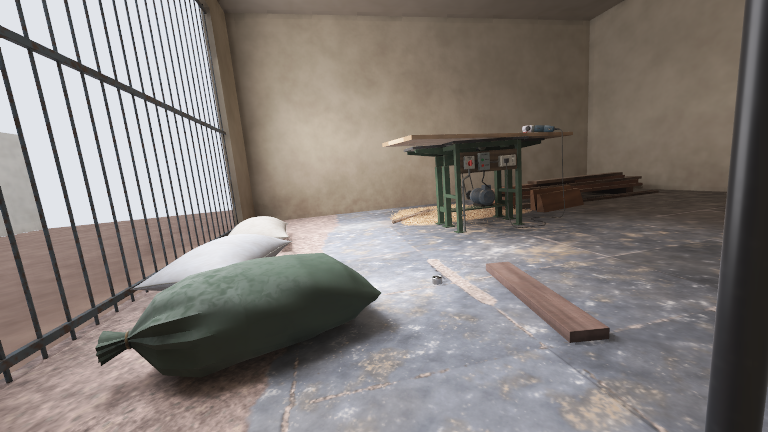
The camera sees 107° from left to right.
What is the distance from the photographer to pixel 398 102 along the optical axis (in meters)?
4.526

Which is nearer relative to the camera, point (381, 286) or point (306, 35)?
point (381, 286)

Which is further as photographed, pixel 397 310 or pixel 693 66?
pixel 693 66

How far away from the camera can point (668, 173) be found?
163.03 inches

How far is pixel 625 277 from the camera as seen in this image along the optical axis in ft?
4.482

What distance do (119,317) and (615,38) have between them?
6.853m

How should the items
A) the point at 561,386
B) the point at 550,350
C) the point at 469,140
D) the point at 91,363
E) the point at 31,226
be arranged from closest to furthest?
1. the point at 561,386
2. the point at 550,350
3. the point at 91,363
4. the point at 469,140
5. the point at 31,226

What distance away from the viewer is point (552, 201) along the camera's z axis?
3.281 meters

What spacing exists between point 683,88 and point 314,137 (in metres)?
5.113

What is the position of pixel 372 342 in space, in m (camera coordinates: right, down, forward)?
(-0.041, 0.446, 1.015)

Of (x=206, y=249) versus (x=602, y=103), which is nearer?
(x=206, y=249)

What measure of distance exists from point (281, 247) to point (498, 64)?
15.294 feet

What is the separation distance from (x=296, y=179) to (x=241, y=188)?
2.721 ft

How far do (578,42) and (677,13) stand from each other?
134.5 centimetres

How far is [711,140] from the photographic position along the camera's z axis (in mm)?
3648

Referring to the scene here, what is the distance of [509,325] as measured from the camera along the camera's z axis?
1048 mm

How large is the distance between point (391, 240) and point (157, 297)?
5.797ft

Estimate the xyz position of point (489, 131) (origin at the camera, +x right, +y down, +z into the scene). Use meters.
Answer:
(1.796, -1.439, 4.905)

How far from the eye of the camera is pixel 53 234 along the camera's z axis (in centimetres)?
512.5

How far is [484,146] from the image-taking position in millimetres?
2517

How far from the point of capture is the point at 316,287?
0.986 meters

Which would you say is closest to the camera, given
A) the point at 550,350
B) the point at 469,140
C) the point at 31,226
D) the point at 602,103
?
the point at 550,350

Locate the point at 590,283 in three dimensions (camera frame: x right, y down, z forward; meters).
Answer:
(0.956, 0.313, 1.334)
